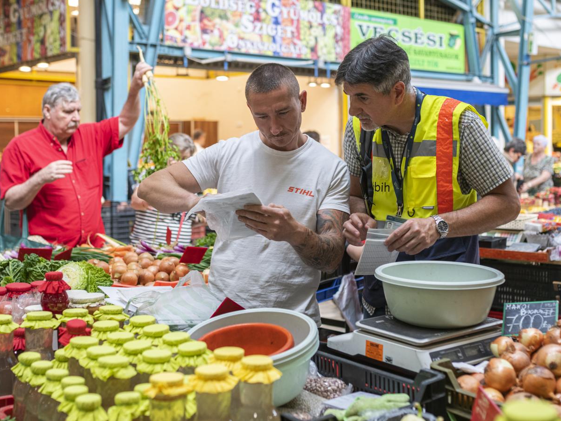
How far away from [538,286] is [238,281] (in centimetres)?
290

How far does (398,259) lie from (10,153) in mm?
2772

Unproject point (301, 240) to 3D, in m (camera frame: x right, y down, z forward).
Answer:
(0.08, 0.11, 2.25)

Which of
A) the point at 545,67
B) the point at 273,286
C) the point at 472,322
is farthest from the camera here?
the point at 545,67

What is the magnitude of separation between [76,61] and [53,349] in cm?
718

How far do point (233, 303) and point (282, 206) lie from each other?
1.21 ft

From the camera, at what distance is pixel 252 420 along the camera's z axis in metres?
1.37

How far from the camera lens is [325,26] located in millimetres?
10265

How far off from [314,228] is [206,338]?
0.86 m

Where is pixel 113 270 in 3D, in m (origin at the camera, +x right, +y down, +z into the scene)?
(-0.94, 0.34, 3.62)

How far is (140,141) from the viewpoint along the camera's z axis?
8232 mm

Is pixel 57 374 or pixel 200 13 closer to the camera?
pixel 57 374

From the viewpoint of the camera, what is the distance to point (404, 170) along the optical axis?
257 cm

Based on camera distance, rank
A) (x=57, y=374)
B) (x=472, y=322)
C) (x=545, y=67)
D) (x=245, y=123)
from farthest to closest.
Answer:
(x=545, y=67)
(x=245, y=123)
(x=472, y=322)
(x=57, y=374)

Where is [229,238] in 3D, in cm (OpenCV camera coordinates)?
(-19, 10, 230)

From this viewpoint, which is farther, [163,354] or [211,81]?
[211,81]

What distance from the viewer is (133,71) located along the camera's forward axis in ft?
28.4

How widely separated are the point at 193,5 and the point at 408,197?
692 cm

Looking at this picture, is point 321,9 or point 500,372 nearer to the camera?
point 500,372

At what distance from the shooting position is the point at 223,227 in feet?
7.49

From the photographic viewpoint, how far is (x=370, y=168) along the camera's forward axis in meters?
2.74

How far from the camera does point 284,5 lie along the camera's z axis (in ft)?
31.5

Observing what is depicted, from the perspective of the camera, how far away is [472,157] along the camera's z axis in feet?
8.00
